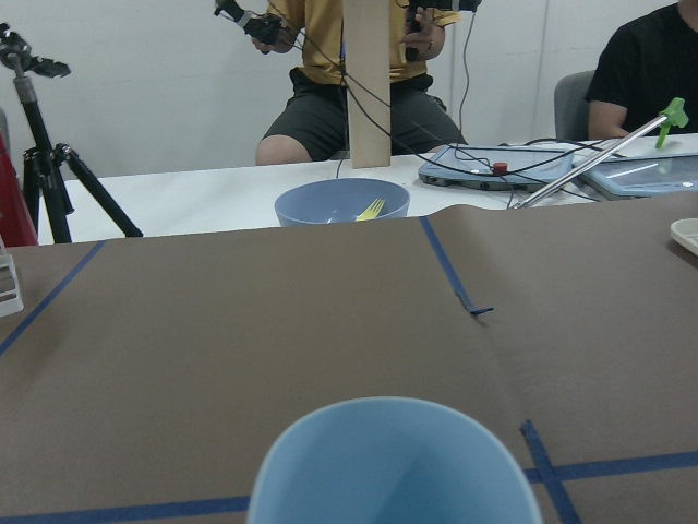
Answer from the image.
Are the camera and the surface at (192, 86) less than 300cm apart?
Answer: yep
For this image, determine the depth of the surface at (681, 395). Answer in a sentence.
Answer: Seen from the camera, the surface at (681, 395) lies at a depth of 33.2cm.
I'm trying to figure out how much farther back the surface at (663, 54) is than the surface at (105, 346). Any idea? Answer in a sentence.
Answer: The distance from the camera to the surface at (663, 54) exceeds that to the surface at (105, 346) by 95.1cm.
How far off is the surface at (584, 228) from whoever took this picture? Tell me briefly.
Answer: The surface at (584, 228) appears at a camera distance of 57.6cm.
